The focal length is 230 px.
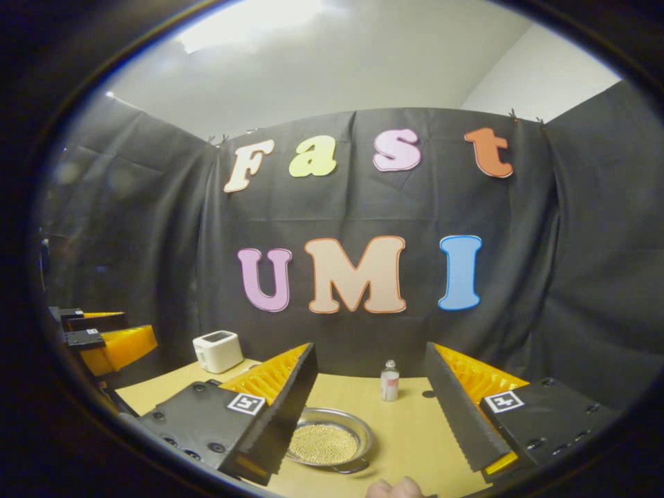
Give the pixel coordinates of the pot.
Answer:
[328, 444]

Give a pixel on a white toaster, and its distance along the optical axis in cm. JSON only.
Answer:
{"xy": [218, 351], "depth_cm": 71.8}

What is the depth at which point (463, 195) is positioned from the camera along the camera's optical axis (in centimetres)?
73.3

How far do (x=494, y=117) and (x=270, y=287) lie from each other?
1.460 meters

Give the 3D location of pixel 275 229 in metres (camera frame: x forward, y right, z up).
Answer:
(0.909, -0.239, 0.093)

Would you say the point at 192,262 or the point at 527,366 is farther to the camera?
the point at 192,262

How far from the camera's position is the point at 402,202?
79.2cm

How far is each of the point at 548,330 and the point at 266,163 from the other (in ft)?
5.213

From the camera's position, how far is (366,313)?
77.9 centimetres

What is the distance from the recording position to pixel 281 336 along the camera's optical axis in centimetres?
85.3

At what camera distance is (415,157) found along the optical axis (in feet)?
2.654

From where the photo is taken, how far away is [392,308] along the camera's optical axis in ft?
2.477

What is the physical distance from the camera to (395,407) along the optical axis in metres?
0.528

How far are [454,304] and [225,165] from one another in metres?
1.379

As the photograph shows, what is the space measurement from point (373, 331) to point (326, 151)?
2.879 ft

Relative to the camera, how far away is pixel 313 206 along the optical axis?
2.888 ft

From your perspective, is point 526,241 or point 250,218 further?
point 250,218

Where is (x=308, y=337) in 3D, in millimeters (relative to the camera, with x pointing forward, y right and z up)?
(825, -108, -397)

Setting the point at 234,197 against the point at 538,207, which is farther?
the point at 234,197

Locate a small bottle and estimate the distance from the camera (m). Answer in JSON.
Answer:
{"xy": [389, 380], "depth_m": 0.566}
